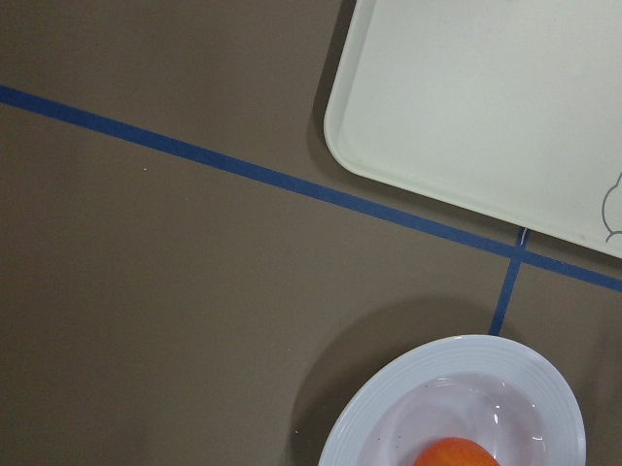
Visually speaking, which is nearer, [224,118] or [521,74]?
[224,118]

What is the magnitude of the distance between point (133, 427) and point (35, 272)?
0.121m

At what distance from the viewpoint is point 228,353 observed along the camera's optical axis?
1.032 feet

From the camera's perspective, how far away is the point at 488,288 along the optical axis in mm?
358

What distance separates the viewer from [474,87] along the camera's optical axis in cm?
33.7

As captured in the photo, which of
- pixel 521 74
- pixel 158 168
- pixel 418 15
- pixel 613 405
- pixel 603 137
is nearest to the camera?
pixel 158 168

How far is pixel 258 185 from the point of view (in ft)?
1.014

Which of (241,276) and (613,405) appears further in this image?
(613,405)

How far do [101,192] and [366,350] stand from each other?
0.704ft

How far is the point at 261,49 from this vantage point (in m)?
0.301

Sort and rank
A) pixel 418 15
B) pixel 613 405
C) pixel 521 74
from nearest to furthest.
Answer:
pixel 418 15, pixel 521 74, pixel 613 405

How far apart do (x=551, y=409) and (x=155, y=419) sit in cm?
29.2

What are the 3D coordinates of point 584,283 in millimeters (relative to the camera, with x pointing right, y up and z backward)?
(230, -41, -380)

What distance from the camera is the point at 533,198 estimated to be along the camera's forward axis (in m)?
0.357

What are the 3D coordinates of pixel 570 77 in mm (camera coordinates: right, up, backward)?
(204, 125, -356)

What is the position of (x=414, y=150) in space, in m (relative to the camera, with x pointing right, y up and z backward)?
(0.075, 0.062, -0.330)

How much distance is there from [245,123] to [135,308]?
14.2cm

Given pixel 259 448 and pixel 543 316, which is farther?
pixel 543 316

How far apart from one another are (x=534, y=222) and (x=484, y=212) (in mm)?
49

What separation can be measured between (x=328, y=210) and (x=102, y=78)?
0.168 m

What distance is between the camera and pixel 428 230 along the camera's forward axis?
0.341 metres

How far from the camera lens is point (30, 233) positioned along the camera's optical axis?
0.279 metres

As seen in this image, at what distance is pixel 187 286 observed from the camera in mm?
304
